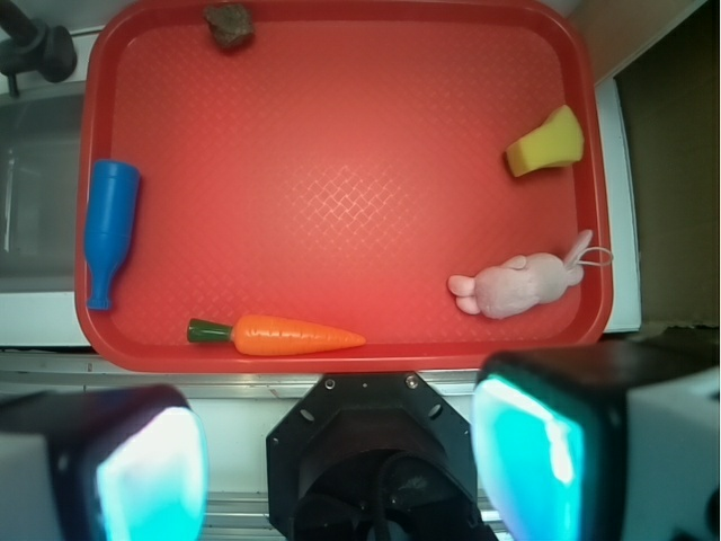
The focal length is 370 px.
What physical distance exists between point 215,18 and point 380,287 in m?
0.248

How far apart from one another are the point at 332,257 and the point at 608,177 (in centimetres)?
24.1

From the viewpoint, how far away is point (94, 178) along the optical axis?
0.262 meters

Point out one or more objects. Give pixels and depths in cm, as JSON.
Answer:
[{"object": "yellow sponge", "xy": [546, 145], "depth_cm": 26.8}, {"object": "carrot", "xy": [281, 334], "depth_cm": 26.4}, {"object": "blue bottle", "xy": [108, 224], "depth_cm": 25.8}, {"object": "red tray", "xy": [339, 45], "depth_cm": 29.5}, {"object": "pink bunny", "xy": [518, 285], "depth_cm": 25.2}]

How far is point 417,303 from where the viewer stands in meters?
0.287

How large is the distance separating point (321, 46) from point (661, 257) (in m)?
0.323

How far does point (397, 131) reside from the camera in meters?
0.293

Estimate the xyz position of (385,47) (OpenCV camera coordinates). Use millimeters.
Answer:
(35, -186, 296)

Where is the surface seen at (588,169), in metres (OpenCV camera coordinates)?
(0.196, -0.085, 0.285)

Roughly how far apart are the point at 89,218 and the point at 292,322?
6.48 inches

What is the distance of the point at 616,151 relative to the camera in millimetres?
299

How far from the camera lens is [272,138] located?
0.289 meters

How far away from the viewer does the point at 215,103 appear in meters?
0.289

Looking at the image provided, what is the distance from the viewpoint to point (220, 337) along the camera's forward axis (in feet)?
0.888

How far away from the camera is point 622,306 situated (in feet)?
0.959
